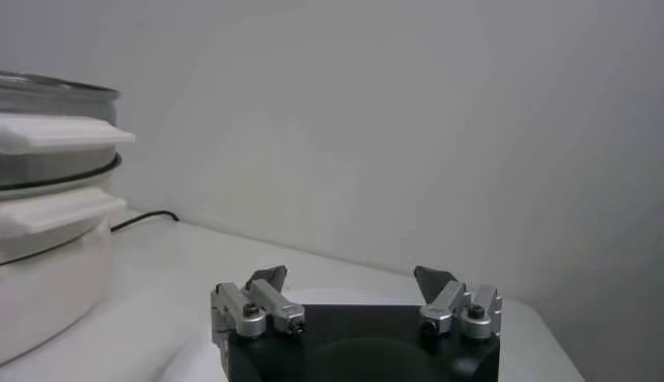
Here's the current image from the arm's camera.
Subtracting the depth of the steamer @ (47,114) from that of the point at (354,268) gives 29.1 cm.
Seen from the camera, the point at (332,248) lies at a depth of 55.6 cm.
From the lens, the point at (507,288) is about 51.1 cm away.
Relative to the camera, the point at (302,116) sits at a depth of 52.3 cm.
